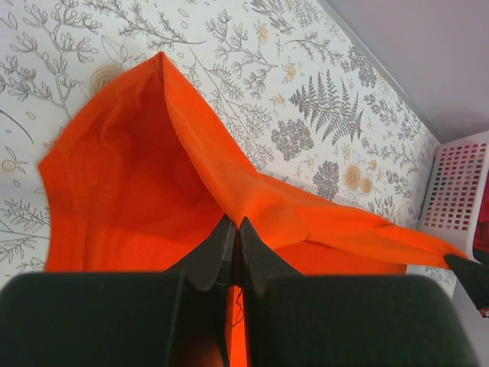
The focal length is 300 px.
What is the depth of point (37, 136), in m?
0.234
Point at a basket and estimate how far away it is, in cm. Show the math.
Location: (459, 173)
Opposite edges: (427, 188), (482, 195)
Span in pixels = √((482 - 427)² + (195 - 188)²) = 55 px
True span ≈ 10.0 cm
Depth = focal length × true span / span in pixels = 300 × 10.0 / 55 = 54.5 cm
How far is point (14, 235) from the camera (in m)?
0.230
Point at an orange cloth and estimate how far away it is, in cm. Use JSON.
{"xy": [145, 171], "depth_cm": 27.8}
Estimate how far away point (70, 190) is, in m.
0.245
